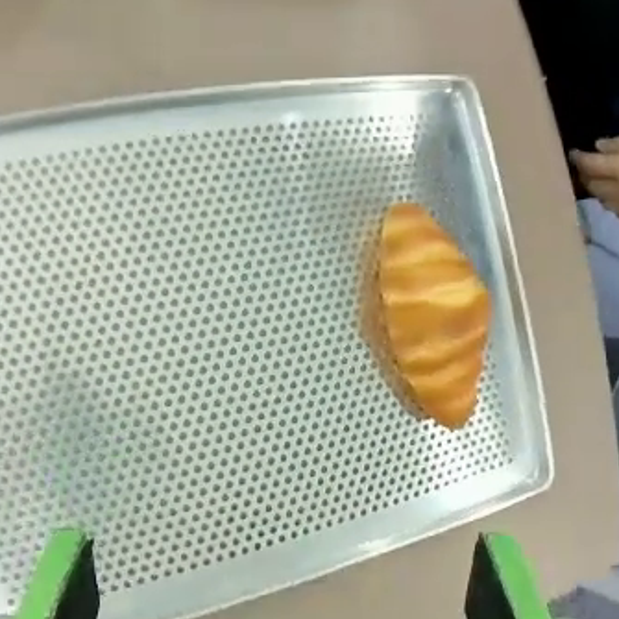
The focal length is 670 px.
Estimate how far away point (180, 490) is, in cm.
38.2
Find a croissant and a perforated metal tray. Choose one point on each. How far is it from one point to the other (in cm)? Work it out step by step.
Croissant: at (435, 302), depth ≈ 38.8 cm
Perforated metal tray: at (119, 279), depth ≈ 37.5 cm
Difference in the image plane ≈ 18.4 cm
Depth difference = 38.8 - 37.5 = 1.3 cm
Distance = sqrt(difference in the image plane^2 + depth difference^2) = sqrt(18.4^2 + 1.3^2) = 18.4 cm
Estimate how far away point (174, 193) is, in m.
0.386
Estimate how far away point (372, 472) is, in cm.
42.2
